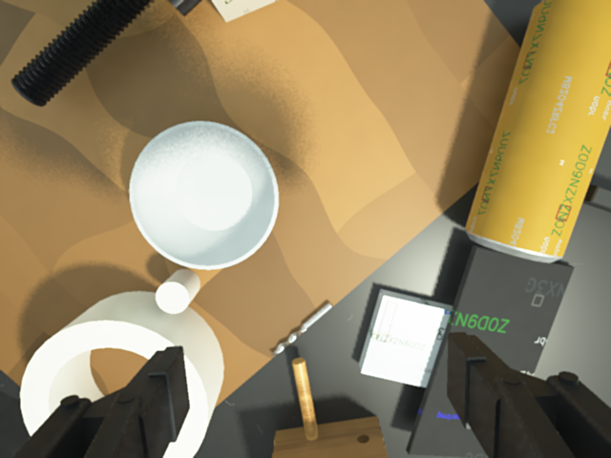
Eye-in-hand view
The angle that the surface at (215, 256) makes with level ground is 62°.
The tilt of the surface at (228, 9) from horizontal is 90°.
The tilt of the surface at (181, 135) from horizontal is 63°.
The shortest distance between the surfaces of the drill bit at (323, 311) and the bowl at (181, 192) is 64 millimeters.
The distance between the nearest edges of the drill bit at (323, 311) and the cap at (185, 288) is 64 millimeters.
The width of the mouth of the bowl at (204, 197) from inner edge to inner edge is 80 millimeters.
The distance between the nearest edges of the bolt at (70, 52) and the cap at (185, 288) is 119 millimeters.
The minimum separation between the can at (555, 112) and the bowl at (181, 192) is 110 millimeters.
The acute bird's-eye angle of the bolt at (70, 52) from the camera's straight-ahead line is 50°.
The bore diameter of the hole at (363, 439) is 8 millimeters.
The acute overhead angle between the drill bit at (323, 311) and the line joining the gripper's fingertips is 40°.
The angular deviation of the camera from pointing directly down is 11°.
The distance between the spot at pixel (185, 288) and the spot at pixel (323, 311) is 89 millimeters.
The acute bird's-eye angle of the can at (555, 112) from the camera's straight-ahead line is 12°.
